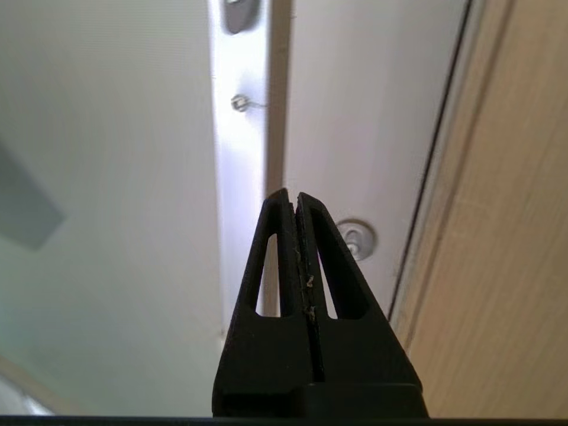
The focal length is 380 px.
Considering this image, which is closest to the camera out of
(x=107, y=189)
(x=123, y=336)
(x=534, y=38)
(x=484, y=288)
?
(x=534, y=38)

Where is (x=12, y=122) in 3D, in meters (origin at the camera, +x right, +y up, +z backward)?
(-0.222, 0.074, -0.300)

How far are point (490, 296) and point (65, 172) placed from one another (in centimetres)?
31.4

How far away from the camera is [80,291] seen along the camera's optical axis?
1.233ft

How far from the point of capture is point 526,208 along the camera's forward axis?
19.3 centimetres

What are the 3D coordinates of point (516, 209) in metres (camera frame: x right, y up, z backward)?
(0.113, 0.002, -0.195)

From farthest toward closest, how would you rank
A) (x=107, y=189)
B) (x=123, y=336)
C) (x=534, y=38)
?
(x=123, y=336) → (x=107, y=189) → (x=534, y=38)

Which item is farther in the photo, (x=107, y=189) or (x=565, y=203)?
(x=107, y=189)

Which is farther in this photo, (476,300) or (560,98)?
(476,300)

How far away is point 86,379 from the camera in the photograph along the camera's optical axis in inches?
18.09

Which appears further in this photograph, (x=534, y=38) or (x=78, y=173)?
(x=78, y=173)

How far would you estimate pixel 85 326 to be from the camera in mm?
404

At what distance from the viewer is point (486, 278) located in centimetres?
21.9

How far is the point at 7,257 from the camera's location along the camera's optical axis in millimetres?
406

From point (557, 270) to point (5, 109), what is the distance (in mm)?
391

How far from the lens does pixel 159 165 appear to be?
264 mm

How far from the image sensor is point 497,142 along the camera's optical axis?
0.603 feet

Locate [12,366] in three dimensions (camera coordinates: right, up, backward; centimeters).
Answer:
(-38.5, -21.8, -52.1)

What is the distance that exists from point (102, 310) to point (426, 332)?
0.30m

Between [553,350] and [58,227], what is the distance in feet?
1.25

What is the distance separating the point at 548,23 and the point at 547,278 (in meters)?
0.12

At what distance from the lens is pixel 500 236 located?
204mm

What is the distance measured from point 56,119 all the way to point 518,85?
0.29 m
